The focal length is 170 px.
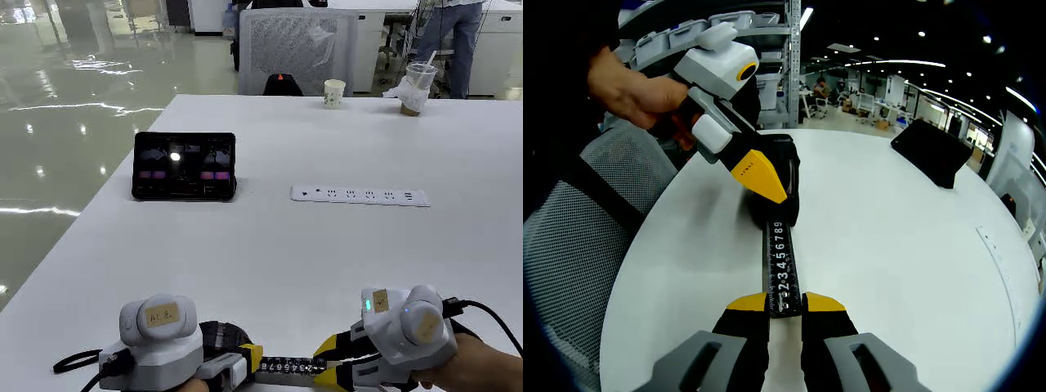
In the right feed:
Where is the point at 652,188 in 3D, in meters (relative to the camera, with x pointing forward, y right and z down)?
(0.240, -0.240, -0.034)

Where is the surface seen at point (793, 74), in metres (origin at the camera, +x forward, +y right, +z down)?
(0.689, 0.035, -0.673)

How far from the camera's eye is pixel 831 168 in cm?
29.7

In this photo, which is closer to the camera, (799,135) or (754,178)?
(754,178)

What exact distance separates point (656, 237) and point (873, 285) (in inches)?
9.74

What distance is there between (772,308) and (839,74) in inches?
251.98

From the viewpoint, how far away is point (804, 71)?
14.161ft

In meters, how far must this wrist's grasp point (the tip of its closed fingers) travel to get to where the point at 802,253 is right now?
0.046

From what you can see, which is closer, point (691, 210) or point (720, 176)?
point (691, 210)

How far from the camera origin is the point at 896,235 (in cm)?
18.3

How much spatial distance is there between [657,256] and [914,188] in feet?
1.366

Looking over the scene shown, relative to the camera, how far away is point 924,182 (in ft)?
0.959

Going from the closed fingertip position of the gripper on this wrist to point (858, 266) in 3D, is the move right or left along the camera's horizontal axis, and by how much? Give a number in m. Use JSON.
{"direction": "right", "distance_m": 0.066}

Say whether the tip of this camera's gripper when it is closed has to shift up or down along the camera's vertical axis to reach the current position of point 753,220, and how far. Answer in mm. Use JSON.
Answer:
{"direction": "up", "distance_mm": 46}

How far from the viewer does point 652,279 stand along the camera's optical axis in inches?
5.00

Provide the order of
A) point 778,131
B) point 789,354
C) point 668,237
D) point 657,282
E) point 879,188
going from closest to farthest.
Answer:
point 789,354
point 657,282
point 668,237
point 879,188
point 778,131

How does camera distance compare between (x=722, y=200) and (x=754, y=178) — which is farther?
(x=722, y=200)

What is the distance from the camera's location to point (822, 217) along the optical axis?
204 millimetres

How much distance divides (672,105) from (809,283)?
19.9 centimetres

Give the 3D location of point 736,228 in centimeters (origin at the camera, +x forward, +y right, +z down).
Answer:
(18.8, -5.7, 2.3)

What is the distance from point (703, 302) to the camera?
0.397 ft

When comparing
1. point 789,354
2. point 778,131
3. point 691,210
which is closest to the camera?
point 789,354

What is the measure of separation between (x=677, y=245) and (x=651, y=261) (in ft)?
0.128

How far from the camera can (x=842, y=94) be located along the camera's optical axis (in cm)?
432.6

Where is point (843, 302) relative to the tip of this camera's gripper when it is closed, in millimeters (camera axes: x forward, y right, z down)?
(1, 44, 20)

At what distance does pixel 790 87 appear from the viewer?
2.431 feet

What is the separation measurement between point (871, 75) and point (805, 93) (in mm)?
3294
